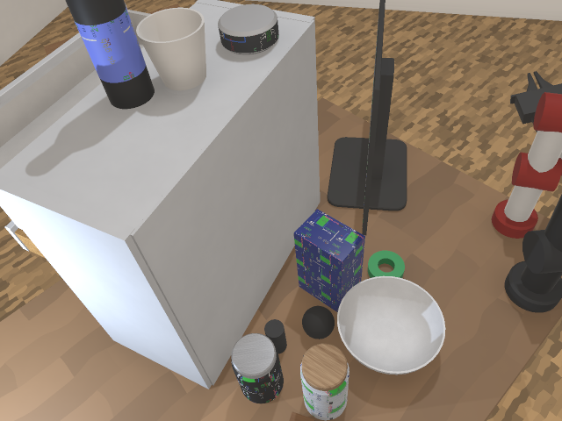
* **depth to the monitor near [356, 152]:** 111.3 cm
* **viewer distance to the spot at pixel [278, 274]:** 92.4 cm
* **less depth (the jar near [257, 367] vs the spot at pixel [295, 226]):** the jar near [257, 367]
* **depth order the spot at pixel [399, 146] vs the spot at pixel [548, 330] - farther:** the spot at pixel [399, 146]
